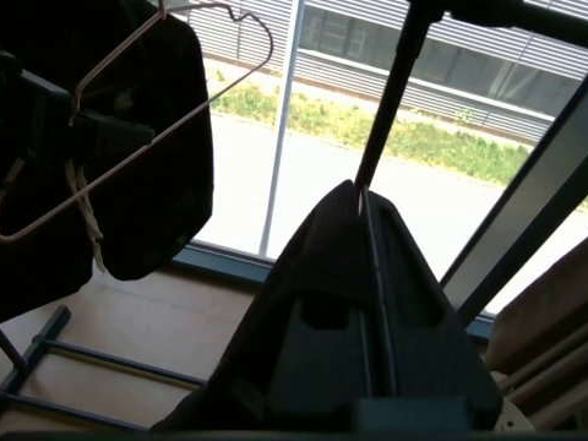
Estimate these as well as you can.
Checking: how far is the spot at <546, 377> from my camera right now? -> 1075mm
Need depth of the spot at <172, 277> from the camera. -> 1505mm
How far does the spot at <148, 404> lie from the point of view of this shot? -> 1180mm
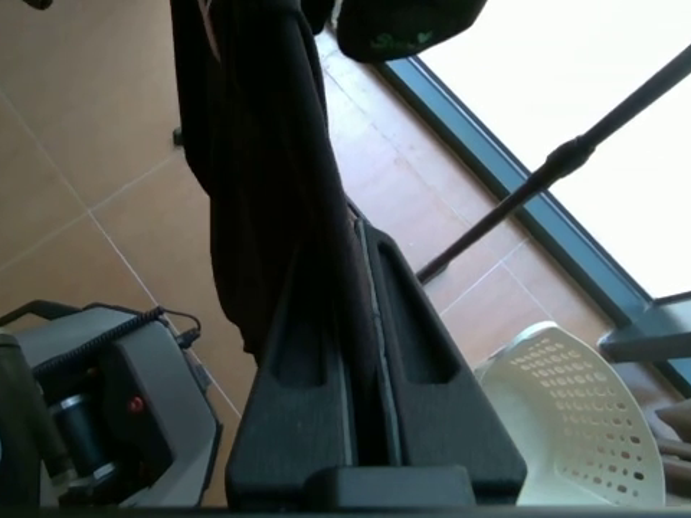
Checking: how far is the spot at <635, 472> from my camera right now? -> 1005mm
Need depth of the spot at <572, 242> from the camera. -> 1418mm
How far does the spot at <531, 232> lie from the point of view of this shot? -> 1455mm
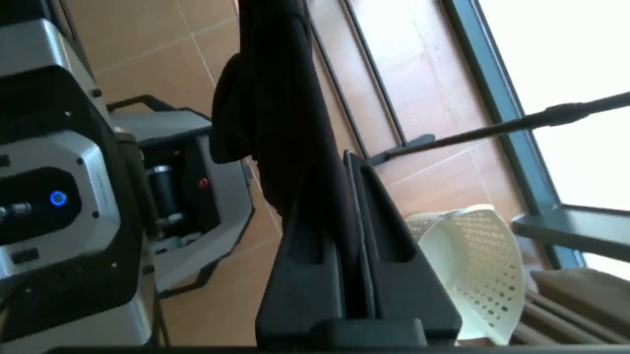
Checking: how far is the spot at <256, 256> from my camera right now? -> 1214mm
Need depth of the spot at <523, 27> from the camera. -> 1241mm
How far does the spot at <217, 215> lie from the point of view of this shot? -> 947mm
